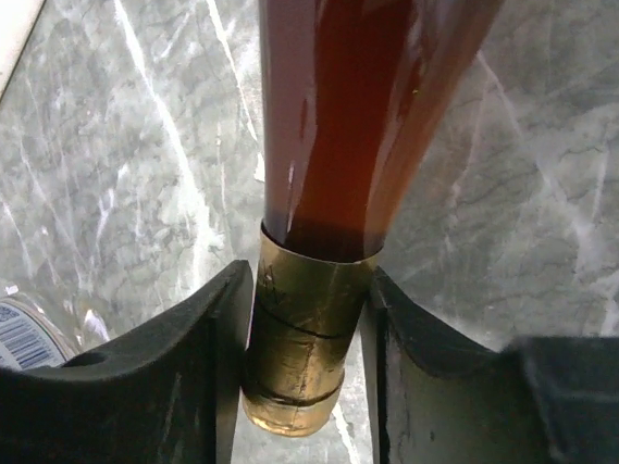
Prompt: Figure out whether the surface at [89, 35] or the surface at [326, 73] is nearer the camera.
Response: The surface at [326, 73].

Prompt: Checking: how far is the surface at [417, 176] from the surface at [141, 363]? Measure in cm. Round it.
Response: Roughly 9 cm.

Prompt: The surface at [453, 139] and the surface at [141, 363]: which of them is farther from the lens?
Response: The surface at [453, 139].

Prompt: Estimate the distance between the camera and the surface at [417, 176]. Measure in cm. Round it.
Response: Roughly 14 cm.

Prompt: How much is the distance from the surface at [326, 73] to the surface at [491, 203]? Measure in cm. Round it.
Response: Roughly 7 cm.

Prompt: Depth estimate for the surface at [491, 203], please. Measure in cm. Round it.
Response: Roughly 13 cm.

